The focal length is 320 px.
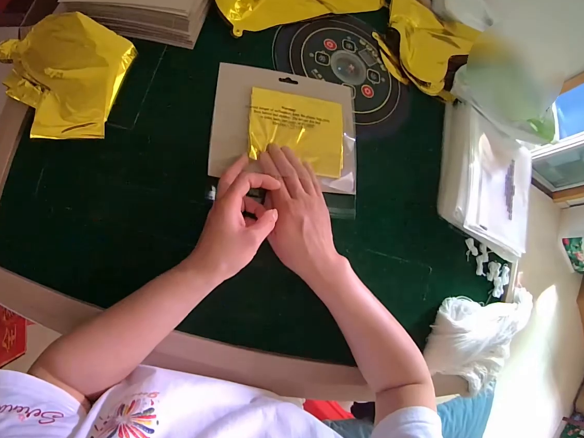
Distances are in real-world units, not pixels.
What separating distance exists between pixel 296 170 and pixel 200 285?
7.00 inches

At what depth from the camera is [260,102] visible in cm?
39.4

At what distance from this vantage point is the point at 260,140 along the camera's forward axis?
15.23 inches

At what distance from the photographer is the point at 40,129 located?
0.273 m

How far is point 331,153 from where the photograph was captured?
0.413 meters

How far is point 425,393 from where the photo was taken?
34.1cm

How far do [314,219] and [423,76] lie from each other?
34.6 centimetres

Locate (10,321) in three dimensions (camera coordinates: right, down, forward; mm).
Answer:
(-549, 221, 426)

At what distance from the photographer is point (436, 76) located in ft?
1.613

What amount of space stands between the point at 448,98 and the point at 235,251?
48.6 cm

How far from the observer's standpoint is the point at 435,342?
0.420m

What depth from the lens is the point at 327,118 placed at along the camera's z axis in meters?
0.416

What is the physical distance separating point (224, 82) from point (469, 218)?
0.415 m

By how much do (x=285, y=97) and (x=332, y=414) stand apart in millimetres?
936

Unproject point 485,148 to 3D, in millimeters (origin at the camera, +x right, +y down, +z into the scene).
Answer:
(349, -117, 476)

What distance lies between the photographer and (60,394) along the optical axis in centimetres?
18.9

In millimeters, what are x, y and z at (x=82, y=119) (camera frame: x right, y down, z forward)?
(-240, -118, 299)
